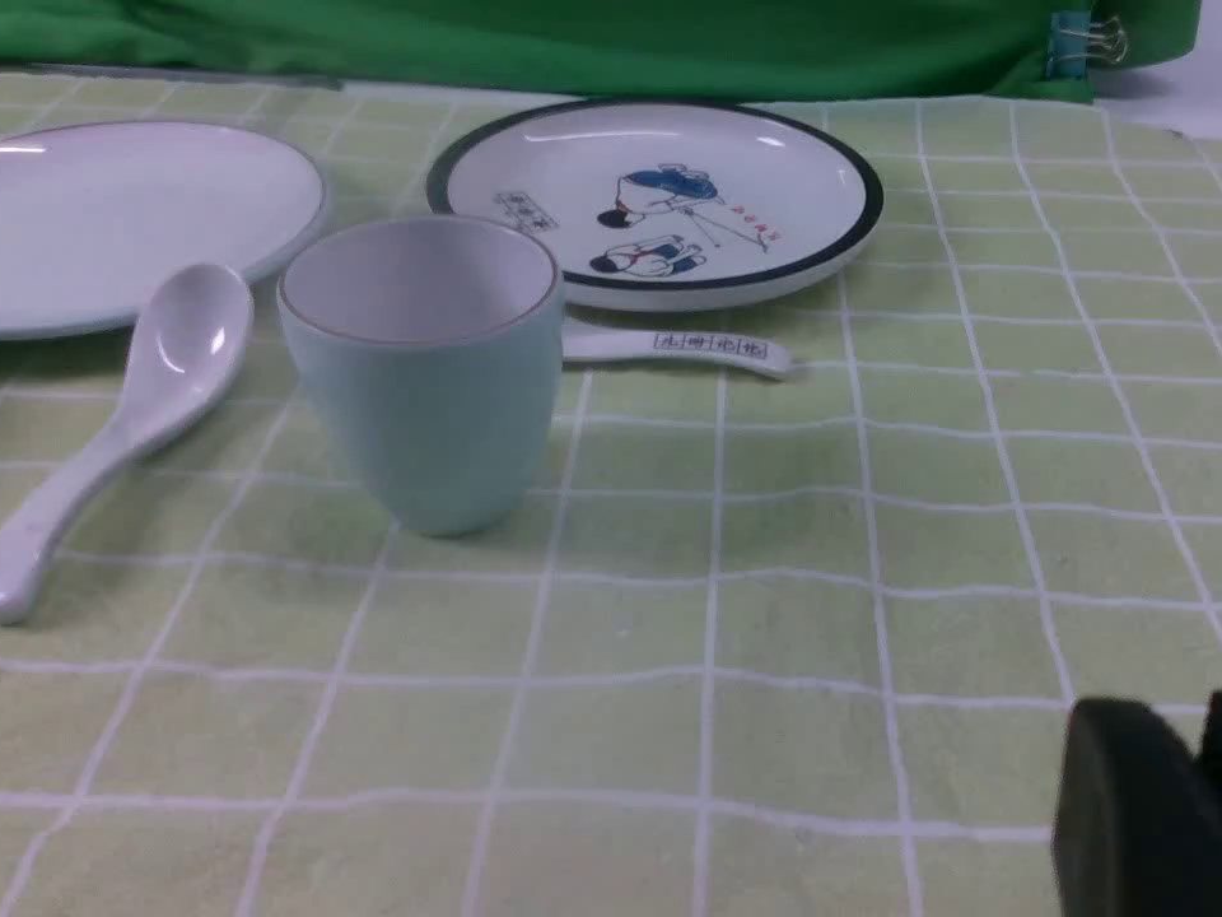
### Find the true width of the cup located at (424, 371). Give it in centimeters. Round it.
It measures about 7 cm.

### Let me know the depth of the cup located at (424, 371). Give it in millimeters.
I'd say 284 mm.

